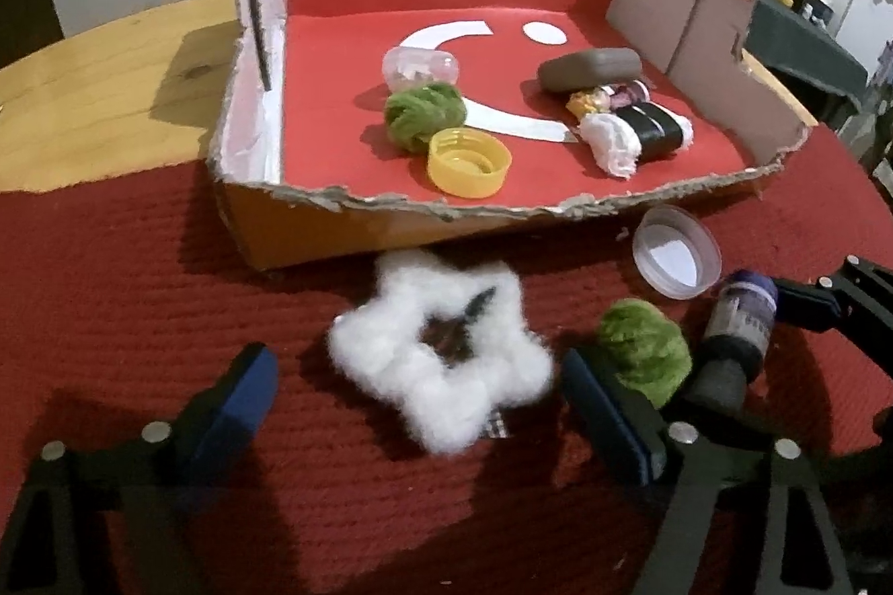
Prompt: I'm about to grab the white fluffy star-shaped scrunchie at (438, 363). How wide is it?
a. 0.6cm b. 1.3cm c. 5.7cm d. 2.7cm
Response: c

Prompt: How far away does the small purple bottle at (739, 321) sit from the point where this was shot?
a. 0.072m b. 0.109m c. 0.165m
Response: b

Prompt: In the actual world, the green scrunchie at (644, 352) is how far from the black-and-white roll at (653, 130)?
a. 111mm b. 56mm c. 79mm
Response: a

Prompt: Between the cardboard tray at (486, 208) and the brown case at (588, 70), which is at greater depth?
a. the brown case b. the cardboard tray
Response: a

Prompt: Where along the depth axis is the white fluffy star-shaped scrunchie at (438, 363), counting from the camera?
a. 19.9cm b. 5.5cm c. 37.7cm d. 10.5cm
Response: d

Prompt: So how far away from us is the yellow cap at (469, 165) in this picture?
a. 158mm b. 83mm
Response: a

